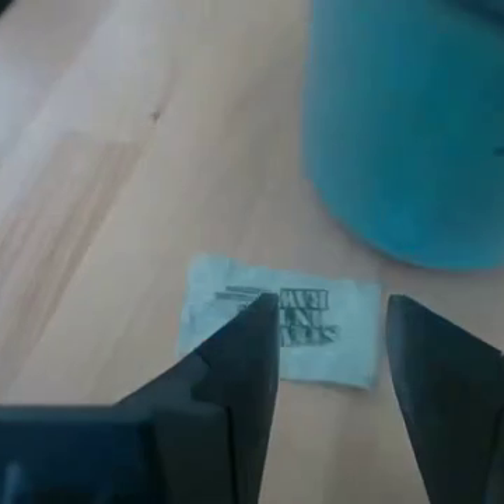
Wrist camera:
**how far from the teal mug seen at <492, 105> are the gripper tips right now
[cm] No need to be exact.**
6 centimeters

